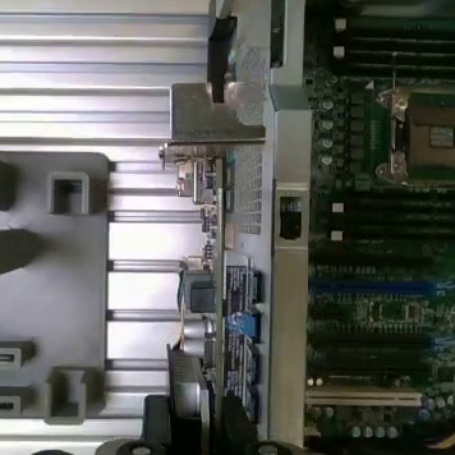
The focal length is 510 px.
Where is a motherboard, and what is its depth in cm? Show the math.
Pixel: (437, 243)
Edge pixels: (434, 21), (434, 428)
Size in the image = 428 - 21 = 407 px
Real size ≈ 31.2 cm
Distance from the camera = focal length · real size / size in the image = 510 · 31.2 / 407 = 39.1 cm
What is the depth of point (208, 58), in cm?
39.1
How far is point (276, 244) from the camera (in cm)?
23.2
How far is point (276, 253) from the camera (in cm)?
23.2
